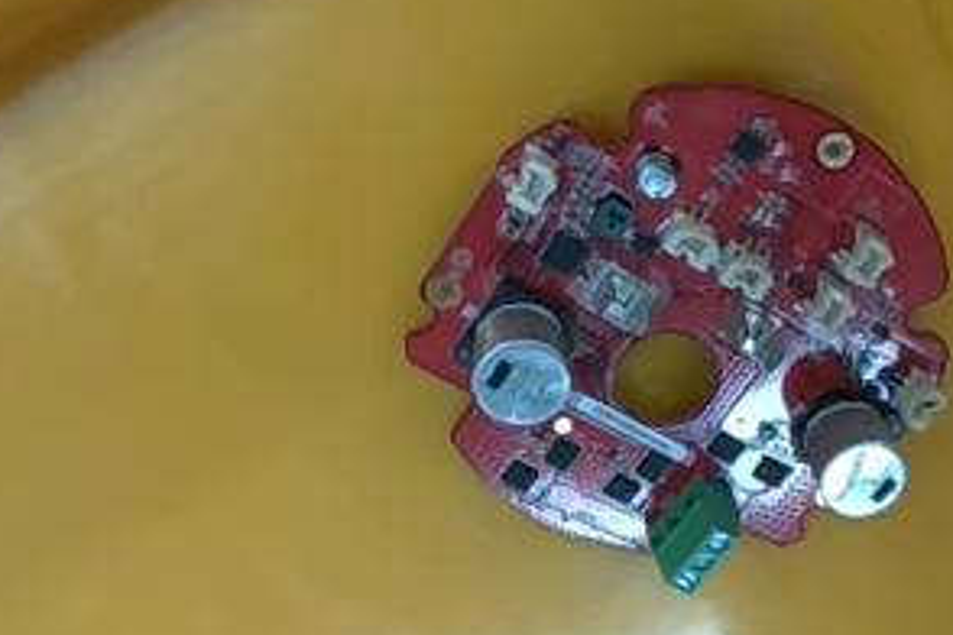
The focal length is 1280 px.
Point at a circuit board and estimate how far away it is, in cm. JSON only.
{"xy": [799, 257], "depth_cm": 21.7}
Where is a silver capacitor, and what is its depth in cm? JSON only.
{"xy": [520, 361], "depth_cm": 20.5}
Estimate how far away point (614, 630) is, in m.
0.25
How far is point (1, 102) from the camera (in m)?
0.20
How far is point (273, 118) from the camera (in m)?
0.21
